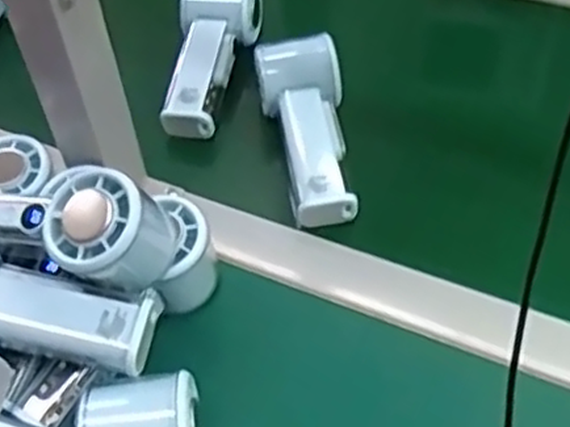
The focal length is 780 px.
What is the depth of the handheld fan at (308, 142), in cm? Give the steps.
Edge pixels: (293, 39), (322, 227)
Real span ≈ 13.6 cm
Span in the image = sqrt((322 - 293)^2 + (227 - 39)^2) = 190 px
Distance = focal length * real span / span in the image = 780 * 13.6 / 190 = 55.8 cm
